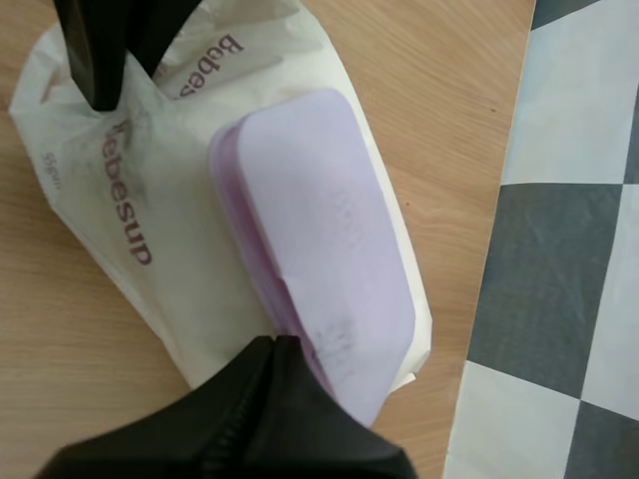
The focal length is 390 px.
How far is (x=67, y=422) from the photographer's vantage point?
165 mm

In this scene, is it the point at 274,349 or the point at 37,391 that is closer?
the point at 274,349

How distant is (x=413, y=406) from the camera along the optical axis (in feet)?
0.966

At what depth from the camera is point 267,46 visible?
0.451ft

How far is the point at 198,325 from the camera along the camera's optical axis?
0.122 m

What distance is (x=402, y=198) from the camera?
0.270 m

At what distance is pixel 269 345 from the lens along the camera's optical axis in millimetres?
107

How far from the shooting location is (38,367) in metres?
0.158

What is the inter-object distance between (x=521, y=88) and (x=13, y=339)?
401mm

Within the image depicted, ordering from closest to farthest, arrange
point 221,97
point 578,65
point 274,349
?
point 274,349
point 221,97
point 578,65

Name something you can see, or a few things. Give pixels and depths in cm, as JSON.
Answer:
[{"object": "lilac lid", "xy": [320, 219], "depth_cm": 12.0}]

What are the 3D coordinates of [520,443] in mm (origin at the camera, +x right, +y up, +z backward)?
(147, -149, -284)

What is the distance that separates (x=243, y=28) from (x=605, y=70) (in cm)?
29.4

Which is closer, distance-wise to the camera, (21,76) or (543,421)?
(21,76)

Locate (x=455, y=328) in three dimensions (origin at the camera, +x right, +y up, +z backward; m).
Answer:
(0.110, -0.070, -0.317)

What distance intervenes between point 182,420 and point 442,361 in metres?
0.283

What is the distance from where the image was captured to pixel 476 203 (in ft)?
1.048

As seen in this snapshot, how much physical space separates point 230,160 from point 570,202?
290mm
